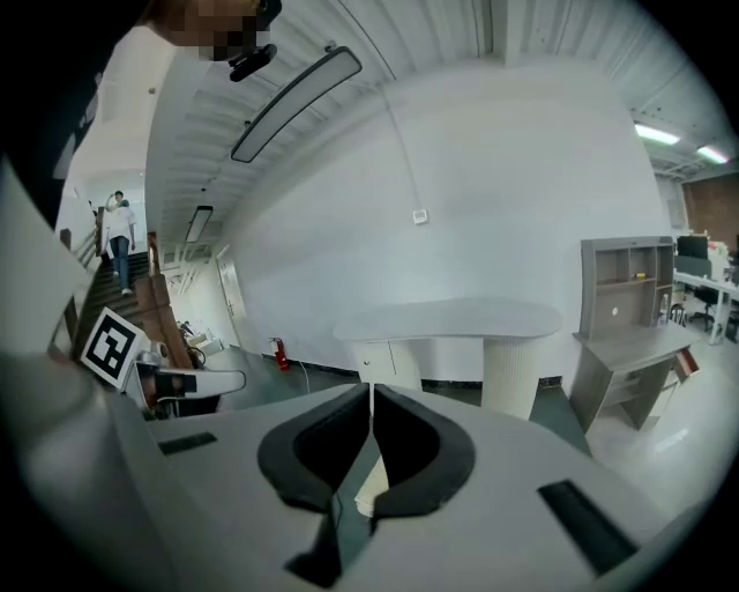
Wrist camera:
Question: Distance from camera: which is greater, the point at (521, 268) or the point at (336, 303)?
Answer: The point at (336, 303)

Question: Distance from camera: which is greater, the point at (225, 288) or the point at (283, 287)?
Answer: The point at (225, 288)

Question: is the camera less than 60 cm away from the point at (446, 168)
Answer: No

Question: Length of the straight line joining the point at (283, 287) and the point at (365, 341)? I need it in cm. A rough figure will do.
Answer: Approximately 145 cm

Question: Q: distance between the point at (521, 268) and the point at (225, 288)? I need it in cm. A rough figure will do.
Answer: Approximately 430 cm

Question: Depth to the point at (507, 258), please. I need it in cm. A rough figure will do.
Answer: Approximately 84 cm

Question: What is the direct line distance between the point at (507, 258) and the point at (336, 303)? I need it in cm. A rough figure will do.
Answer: Approximately 132 cm

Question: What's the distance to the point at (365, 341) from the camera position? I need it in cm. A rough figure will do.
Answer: Approximately 82 cm

